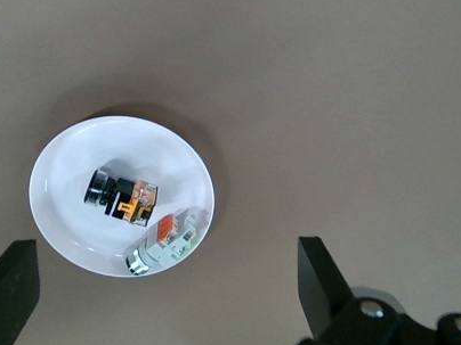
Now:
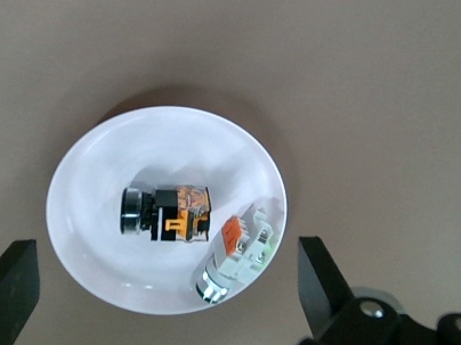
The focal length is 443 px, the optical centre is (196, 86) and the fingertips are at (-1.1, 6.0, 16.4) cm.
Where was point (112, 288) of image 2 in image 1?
[63, 242]
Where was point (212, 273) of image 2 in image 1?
[141, 252]
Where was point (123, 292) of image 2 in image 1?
[70, 247]
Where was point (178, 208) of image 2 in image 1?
[131, 196]
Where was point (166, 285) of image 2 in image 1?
[104, 251]
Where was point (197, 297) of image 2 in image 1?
[125, 267]
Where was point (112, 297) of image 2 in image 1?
[61, 249]
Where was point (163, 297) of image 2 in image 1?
[99, 260]
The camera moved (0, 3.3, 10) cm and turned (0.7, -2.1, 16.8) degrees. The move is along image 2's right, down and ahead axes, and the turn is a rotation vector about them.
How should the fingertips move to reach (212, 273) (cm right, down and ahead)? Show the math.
Match in image 1: (141, 252)
Lens distortion: small
With the camera's turn undone = (141, 252) rotated by (-0.7, 2.1, -16.8) degrees = (208, 264)
Shift in y = 264 − 273 = -9 px, too small to triangulate
Estimated depth ≈ 35.1 cm
Right of the camera ≈ 1.3 cm
Down from the camera ≈ 15.0 cm
From the fingertips = (right, down, depth) − fingertips = (1.3, 15.0, 35.1) − (-1.1, 6.0, 16.4) = (2.4, 9.0, 18.7) cm
Between the fingers? no
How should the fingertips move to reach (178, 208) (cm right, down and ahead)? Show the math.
Match in image 1: (131, 196)
Lens distortion: small
With the camera's turn undone = (131, 196) rotated by (-0.7, 2.1, -16.8) degrees = (182, 213)
Shift in y = 213 − 208 = 5 px, too small to triangulate
Estimated depth ≈ 32.3 cm
Right of the camera = (x − centre x) × depth ÷ focal length = (178 − 196) × 32.3 ÷ 443 = -1.3 cm
Down from the camera = (y − centre y) × depth ÷ focal length = (208 − 86) × 32.3 ÷ 443 = 8.9 cm
From the fingertips = (right, down, depth) − fingertips = (-1.3, 8.9, 32.3) − (-1.1, 6.0, 16.4) = (-0.2, 2.9, 15.9) cm
Between the fingers? no
